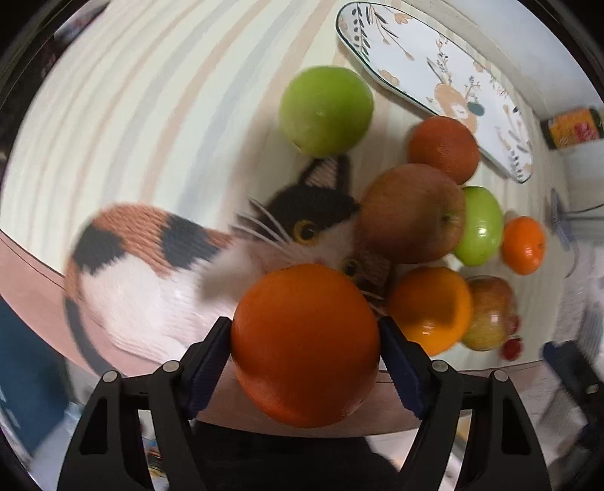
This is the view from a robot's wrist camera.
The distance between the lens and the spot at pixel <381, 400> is 0.134 meters.
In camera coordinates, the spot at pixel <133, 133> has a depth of 0.100 meters.
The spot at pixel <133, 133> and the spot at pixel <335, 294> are 0.151 meters apart.
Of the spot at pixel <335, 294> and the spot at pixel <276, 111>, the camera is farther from the spot at pixel <276, 111>.
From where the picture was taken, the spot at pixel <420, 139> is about 0.115 meters away.
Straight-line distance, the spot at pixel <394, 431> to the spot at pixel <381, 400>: 0.047 meters.
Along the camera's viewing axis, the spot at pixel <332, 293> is 0.089 meters out.
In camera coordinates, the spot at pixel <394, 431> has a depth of 0.139 meters.
